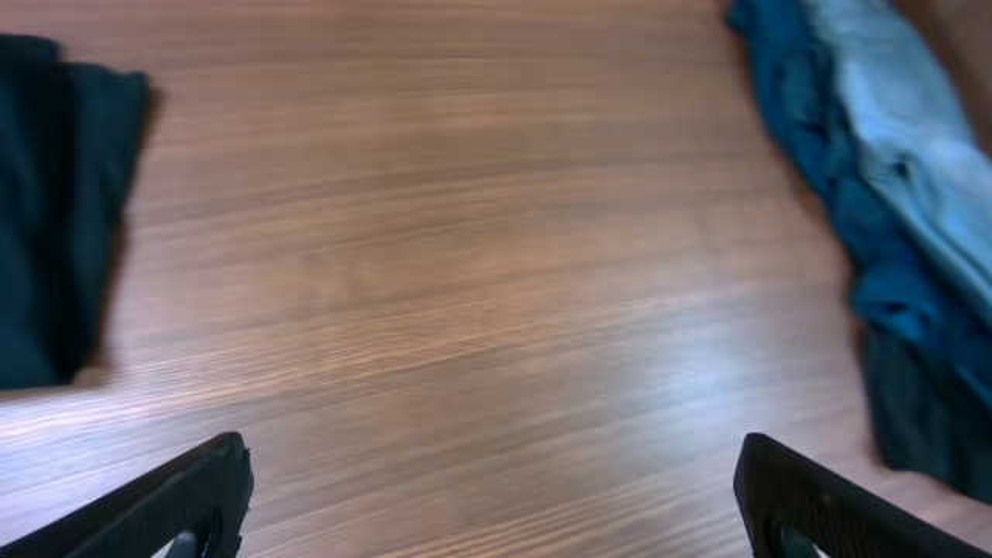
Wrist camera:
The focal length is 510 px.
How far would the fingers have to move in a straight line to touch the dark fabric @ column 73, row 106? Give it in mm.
Approximately 441 mm
